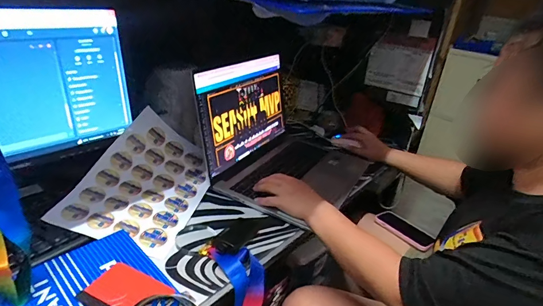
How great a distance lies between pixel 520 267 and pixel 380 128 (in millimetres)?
660

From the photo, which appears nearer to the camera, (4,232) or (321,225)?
(4,232)

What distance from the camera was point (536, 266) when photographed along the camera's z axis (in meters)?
0.42

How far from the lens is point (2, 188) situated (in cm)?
36.2

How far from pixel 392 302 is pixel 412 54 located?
71.3 cm

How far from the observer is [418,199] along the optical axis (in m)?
1.64

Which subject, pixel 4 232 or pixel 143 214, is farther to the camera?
pixel 143 214

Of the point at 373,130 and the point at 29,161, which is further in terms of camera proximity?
the point at 373,130

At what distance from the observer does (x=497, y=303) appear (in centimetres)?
44.6

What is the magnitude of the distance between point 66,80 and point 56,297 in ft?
1.20

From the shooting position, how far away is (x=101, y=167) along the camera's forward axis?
2.177ft

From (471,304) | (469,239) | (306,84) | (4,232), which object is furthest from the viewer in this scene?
(306,84)

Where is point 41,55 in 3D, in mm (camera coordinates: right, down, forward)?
(-382, -161, 575)

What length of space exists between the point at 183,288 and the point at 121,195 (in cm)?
23.8

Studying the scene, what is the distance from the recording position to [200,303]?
48.1cm

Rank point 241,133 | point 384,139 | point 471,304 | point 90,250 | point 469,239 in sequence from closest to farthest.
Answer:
point 471,304
point 90,250
point 469,239
point 241,133
point 384,139

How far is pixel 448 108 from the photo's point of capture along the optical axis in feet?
3.31

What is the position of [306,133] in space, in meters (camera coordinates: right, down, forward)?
(0.106, -0.059, 1.042)

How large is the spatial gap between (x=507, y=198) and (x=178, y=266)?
543mm

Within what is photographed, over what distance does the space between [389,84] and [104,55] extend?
75.8 centimetres

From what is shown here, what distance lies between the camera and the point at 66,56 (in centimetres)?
60.2

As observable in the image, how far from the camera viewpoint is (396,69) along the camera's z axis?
1.04 metres

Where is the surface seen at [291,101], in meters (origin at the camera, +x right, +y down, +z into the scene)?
(0.067, -0.169, 1.144)
